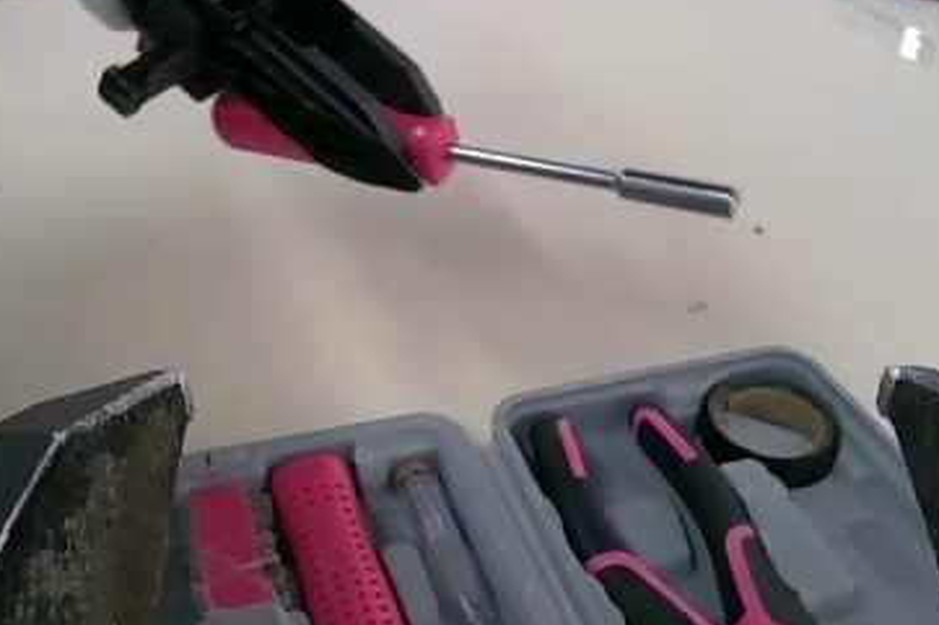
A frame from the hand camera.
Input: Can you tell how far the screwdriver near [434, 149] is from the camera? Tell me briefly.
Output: The depth is 31.6 centimeters.
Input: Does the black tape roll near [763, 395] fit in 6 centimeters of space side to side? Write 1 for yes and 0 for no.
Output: 1
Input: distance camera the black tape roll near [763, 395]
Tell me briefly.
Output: I'd say 33.4 centimeters.
